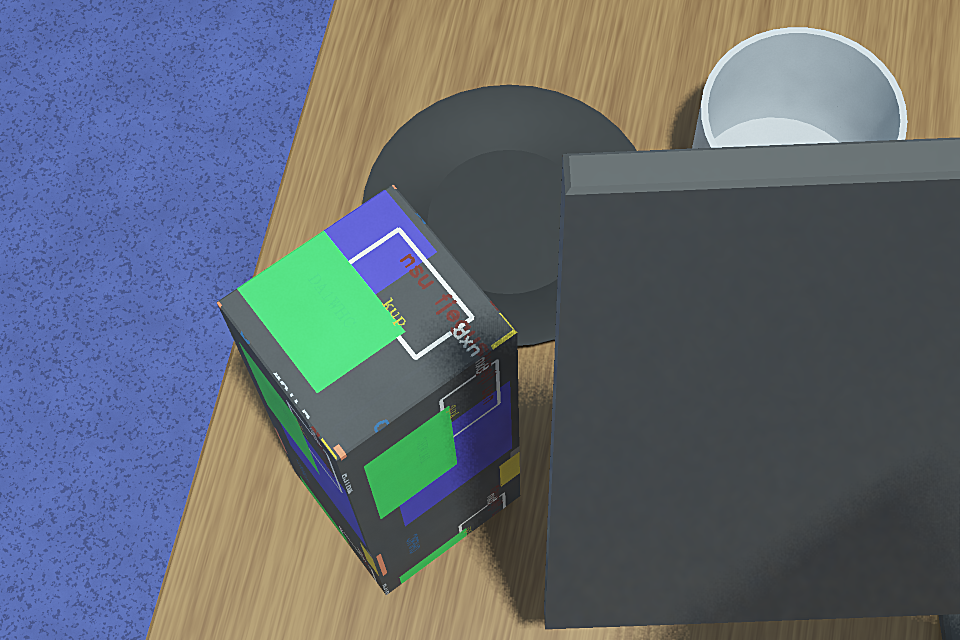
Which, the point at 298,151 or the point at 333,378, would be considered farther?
the point at 298,151

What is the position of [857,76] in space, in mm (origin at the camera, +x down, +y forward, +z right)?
(-111, 690, 173)

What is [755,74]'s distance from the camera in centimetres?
70.7

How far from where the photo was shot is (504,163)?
2.431 feet

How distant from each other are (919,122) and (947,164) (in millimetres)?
518

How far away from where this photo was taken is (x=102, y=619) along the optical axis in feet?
4.47

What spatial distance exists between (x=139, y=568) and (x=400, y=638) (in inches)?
30.91

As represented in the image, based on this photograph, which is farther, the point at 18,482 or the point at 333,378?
the point at 18,482

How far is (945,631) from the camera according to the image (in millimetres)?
639

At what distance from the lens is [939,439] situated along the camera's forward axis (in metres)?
0.38

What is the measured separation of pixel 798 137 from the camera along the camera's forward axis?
2.434ft

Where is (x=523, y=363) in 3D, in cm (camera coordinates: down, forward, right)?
(2.0, 70.3, 2.0)

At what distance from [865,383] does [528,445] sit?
354 mm

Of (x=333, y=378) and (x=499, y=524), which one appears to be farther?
(x=499, y=524)

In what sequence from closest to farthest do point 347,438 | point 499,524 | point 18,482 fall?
point 347,438 → point 499,524 → point 18,482

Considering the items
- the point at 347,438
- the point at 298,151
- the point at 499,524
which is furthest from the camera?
the point at 298,151

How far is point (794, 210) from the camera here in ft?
0.86

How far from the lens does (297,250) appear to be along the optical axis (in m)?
0.52

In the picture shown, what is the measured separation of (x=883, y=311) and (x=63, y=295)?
4.232 feet

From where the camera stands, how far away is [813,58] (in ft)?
2.28

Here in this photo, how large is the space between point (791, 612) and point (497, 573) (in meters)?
0.15

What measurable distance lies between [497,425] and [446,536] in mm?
96

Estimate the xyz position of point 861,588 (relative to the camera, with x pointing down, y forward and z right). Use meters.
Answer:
(0.094, 0.526, 0.133)
